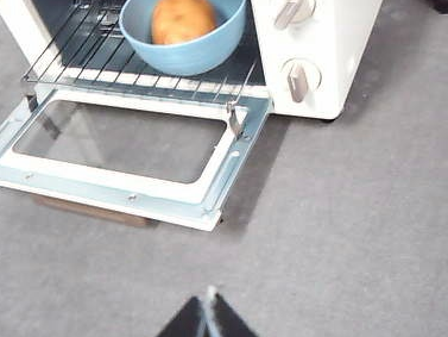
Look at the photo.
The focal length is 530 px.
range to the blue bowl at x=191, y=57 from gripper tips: 374 mm
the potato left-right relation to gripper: left
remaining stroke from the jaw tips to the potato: 384 mm
